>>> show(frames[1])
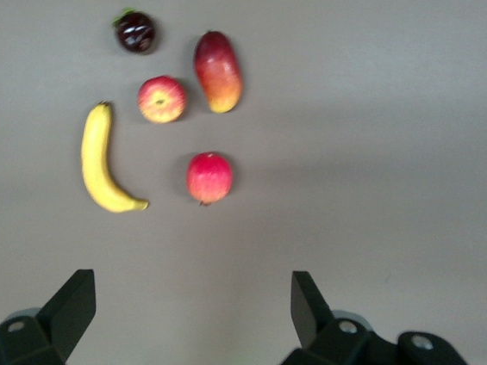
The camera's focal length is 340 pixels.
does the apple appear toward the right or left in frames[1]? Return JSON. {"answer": "left"}
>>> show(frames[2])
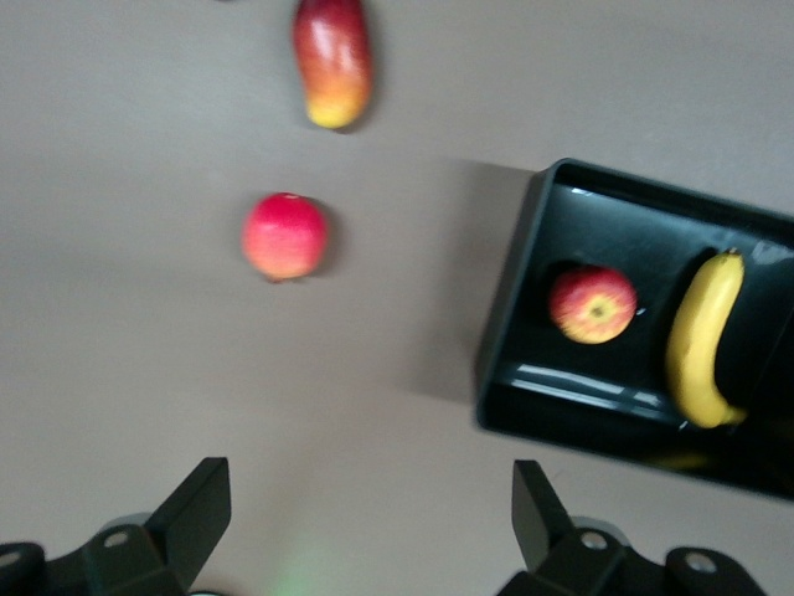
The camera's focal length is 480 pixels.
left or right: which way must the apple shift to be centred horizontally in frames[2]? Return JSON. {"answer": "left"}
